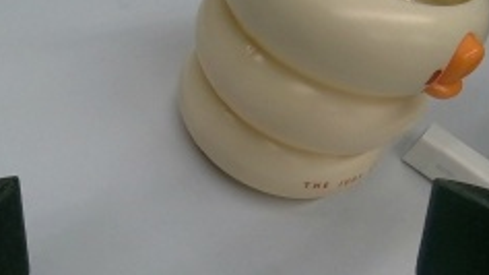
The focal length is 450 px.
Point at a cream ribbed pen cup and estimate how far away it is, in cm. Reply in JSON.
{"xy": [343, 27], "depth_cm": 13.5}
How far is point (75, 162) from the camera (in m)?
0.193
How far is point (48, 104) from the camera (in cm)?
20.7
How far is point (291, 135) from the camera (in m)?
0.170
